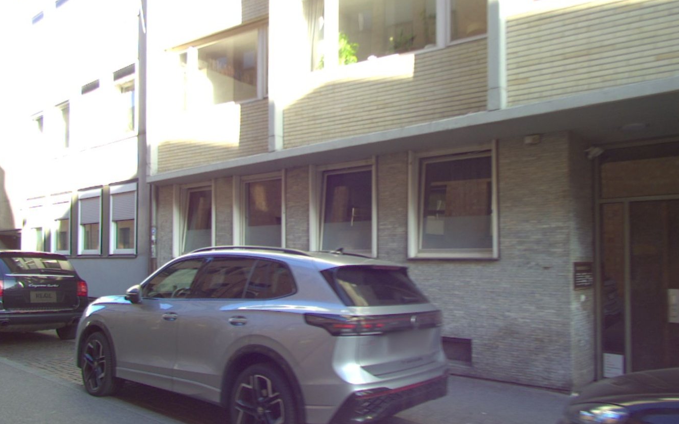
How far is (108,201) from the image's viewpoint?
1199 centimetres

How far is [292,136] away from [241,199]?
195 cm

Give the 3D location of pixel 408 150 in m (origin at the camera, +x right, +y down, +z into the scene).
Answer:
(0.99, -0.85, 7.43)

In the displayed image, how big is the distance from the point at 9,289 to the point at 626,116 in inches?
366

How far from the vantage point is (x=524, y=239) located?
6.45 metres

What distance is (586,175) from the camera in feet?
21.3

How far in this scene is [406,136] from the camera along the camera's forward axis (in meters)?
6.77

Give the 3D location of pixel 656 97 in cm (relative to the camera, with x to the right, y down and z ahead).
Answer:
(309, -108, 519)

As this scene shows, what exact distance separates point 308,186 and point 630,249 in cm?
461

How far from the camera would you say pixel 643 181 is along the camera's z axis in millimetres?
10133

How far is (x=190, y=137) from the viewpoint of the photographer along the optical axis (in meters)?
9.95

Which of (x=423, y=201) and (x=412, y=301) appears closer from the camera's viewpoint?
(x=412, y=301)

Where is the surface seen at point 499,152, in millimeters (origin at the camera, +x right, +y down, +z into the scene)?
(2045, -737, 6679)

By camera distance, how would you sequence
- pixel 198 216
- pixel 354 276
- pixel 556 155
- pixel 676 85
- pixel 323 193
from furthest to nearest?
pixel 198 216
pixel 323 193
pixel 556 155
pixel 676 85
pixel 354 276

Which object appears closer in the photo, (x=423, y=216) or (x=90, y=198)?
(x=423, y=216)

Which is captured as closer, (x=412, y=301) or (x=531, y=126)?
(x=412, y=301)

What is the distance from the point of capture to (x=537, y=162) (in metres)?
6.41

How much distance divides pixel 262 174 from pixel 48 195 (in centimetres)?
842

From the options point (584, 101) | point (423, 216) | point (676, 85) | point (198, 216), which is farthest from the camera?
point (198, 216)

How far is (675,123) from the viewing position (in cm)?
610

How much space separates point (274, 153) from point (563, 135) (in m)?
4.12

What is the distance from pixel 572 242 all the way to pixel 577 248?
12cm

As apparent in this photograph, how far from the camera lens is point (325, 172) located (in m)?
8.84
